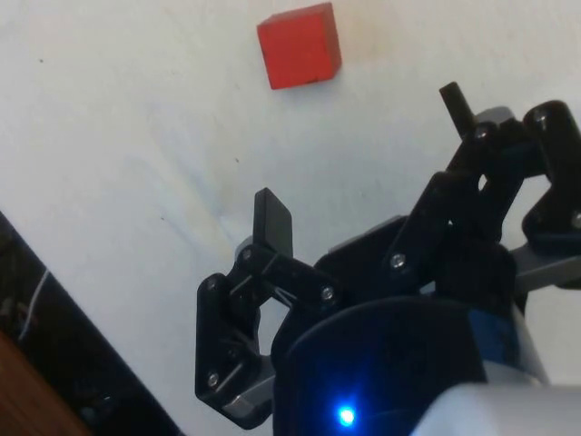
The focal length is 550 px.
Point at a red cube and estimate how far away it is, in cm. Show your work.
Position in the image: (300, 41)
Endpoints: (263, 54), (337, 39)
Span in pixels = √((337 - 263)² + (54 - 39)²) = 76 px
Physical span ≈ 5.8 cm
Distance from the camera = focal length × physical span / span in pixels = 550 × 5.8 / 76 = 42.0 cm
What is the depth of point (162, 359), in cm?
67.4
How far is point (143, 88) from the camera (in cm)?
50.3
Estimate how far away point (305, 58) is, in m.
0.408
